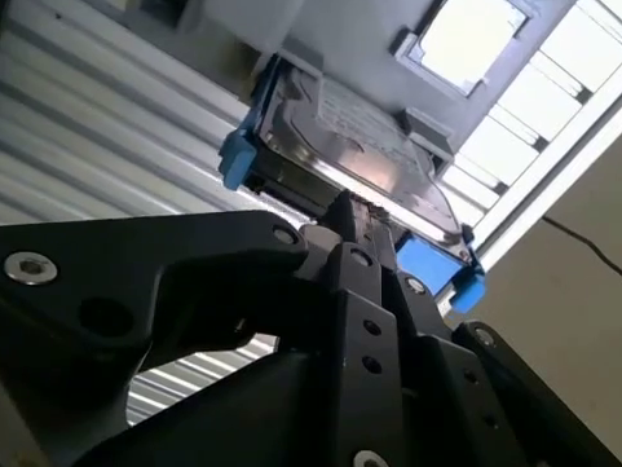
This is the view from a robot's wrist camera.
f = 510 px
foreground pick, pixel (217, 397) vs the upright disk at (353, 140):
Pixel (217, 397).
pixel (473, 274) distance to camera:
8.0 in.
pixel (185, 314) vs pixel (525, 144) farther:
Pixel (525, 144).
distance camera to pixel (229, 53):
12.2 in.
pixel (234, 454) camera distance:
2.7 in.
